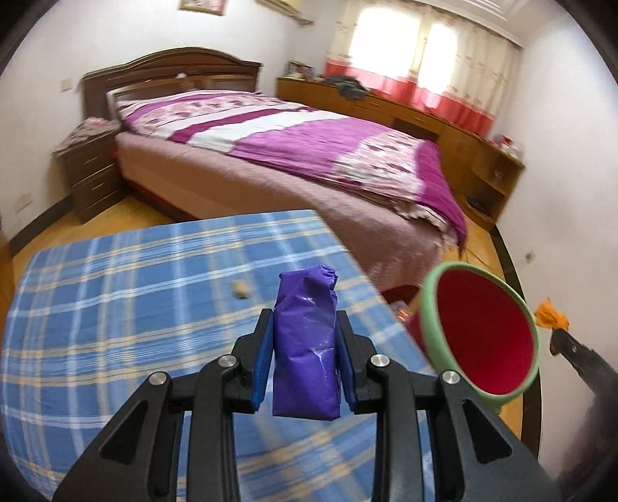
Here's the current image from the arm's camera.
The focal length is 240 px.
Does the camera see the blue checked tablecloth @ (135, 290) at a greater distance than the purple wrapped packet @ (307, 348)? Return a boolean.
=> true
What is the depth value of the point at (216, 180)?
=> 82.6 cm
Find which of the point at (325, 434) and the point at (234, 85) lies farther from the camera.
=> the point at (234, 85)
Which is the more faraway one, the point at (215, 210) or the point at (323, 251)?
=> the point at (215, 210)
